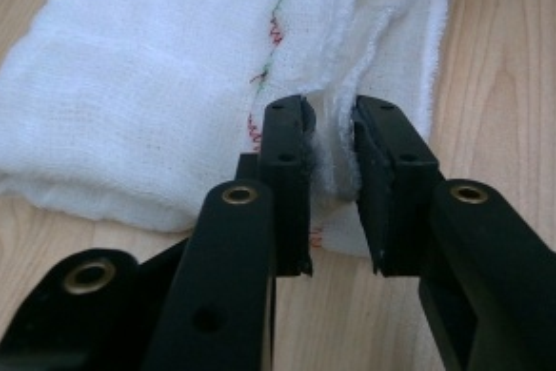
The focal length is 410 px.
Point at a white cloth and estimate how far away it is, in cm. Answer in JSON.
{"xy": [216, 14], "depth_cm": 12.3}
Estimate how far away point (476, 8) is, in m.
0.155
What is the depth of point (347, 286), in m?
0.120
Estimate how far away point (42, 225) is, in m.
0.139
